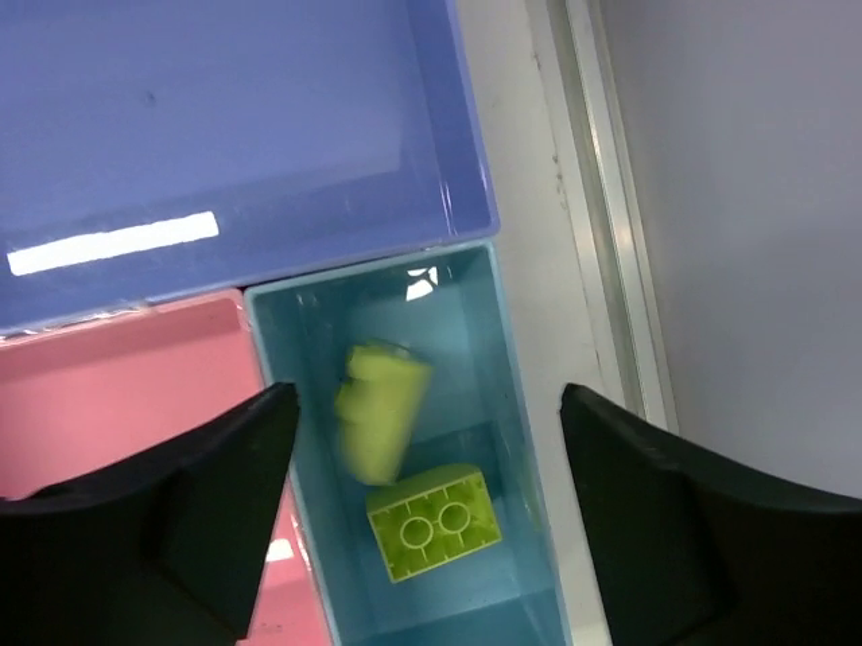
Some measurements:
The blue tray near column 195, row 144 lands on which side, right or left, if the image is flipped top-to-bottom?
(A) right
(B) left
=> (B) left
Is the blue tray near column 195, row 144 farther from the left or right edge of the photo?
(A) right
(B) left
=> (A) right
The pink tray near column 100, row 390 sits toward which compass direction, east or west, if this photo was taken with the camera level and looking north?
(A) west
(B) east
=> (A) west
